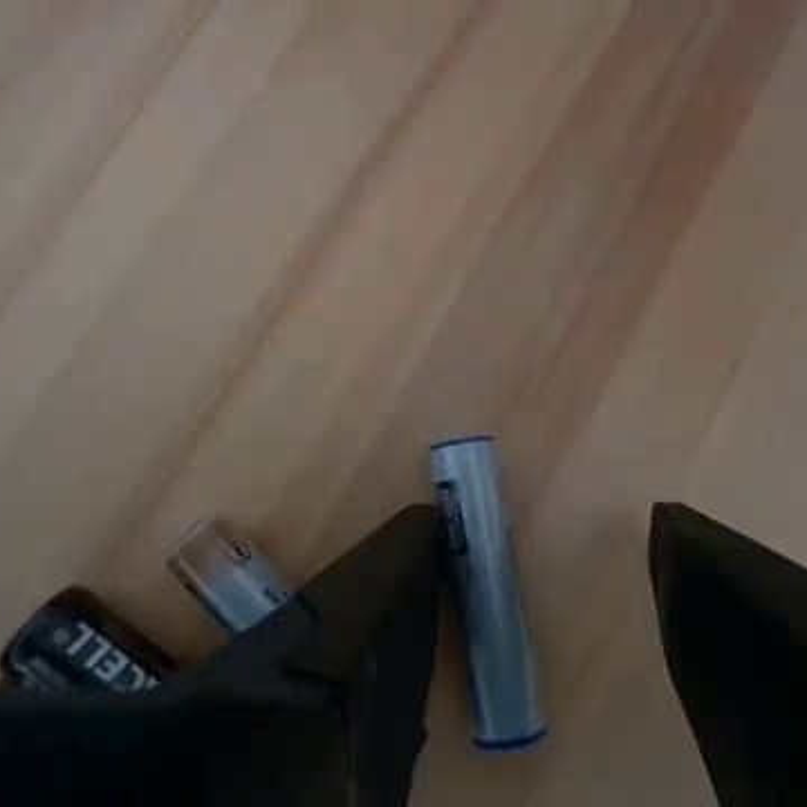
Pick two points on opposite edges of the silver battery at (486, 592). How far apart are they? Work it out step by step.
Physical size ≈ 4.4 cm
Edge pixels: (461, 440), (513, 749)
Size in pixels = √((513 - 461)² + (749 - 440)²) = 313 px
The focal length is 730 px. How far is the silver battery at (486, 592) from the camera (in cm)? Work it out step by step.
Distance from the camera = focal length × physical size / size in pixels = 730 × 4.4 / 313 = 10.3 cm
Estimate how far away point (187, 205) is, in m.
0.11
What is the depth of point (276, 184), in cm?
11.3
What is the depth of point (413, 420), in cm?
10.9
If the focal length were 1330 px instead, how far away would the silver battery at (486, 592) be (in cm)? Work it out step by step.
Distance from the camera = focal length × physical size / size in pixels = 1330 × 4.4 / 313 = 18.7 cm
